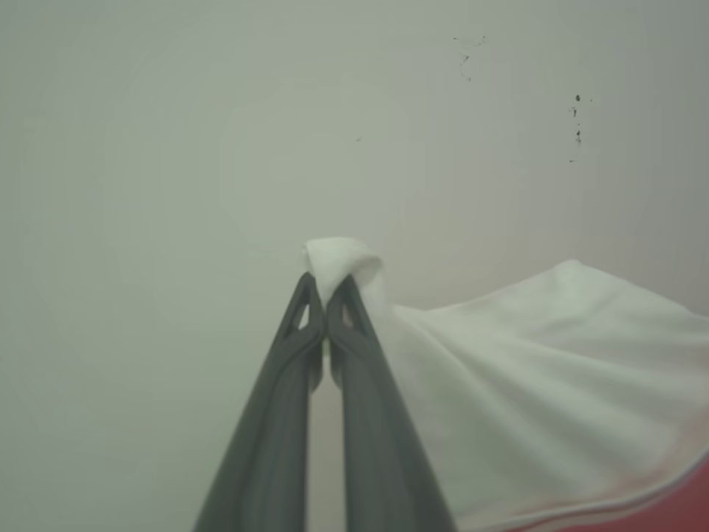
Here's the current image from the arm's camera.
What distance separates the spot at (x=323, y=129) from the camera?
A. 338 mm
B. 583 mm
A. 338 mm

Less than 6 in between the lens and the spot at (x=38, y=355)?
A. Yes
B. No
B. No

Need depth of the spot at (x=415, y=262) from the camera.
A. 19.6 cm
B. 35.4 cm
B. 35.4 cm

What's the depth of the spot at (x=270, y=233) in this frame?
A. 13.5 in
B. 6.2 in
A. 13.5 in

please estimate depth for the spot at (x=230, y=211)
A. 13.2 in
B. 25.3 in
A. 13.2 in

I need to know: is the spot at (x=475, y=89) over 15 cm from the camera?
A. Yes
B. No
A. Yes

